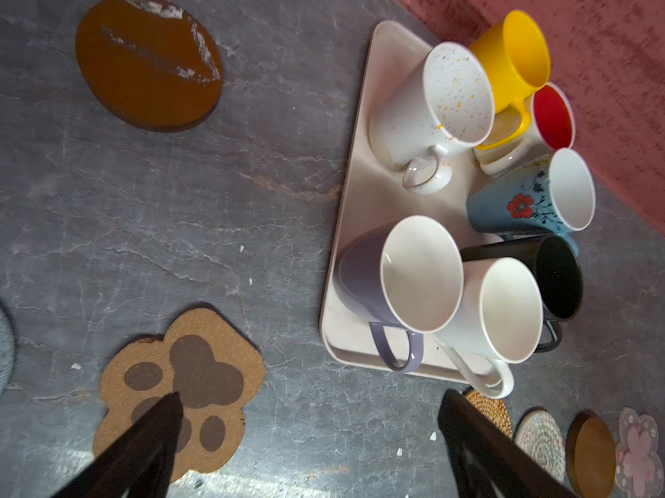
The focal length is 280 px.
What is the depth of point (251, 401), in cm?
24.7
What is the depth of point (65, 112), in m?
0.22
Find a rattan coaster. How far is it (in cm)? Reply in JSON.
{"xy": [498, 410], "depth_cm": 35.5}
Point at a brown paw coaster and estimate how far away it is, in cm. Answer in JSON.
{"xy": [204, 362], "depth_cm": 23.1}
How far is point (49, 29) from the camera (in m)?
0.22
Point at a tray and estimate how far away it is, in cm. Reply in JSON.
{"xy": [376, 199], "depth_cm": 32.1}
